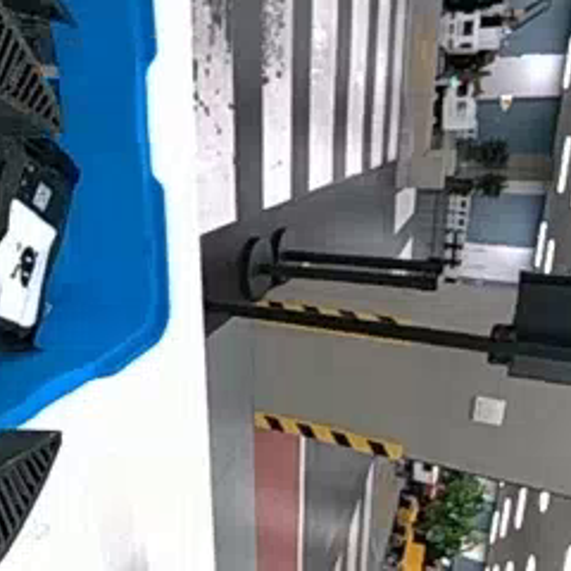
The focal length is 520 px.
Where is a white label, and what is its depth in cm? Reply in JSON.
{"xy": [13, 277], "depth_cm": 30.1}
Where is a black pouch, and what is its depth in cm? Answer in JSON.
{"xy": [5, 239], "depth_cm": 29.2}
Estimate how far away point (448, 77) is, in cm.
841.4
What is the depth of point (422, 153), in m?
6.80
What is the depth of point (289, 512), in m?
3.70
